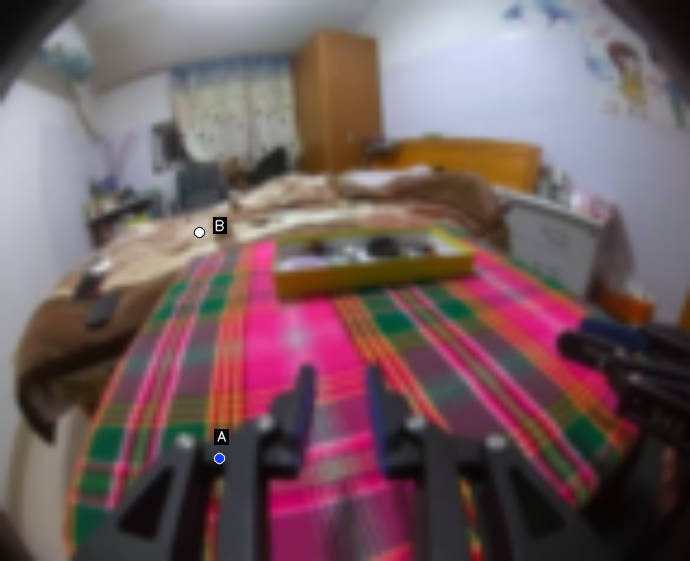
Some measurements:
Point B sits 32.9 inches from the camera.
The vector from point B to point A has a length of 37.7 inches.
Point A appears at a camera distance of 2.4 inches.
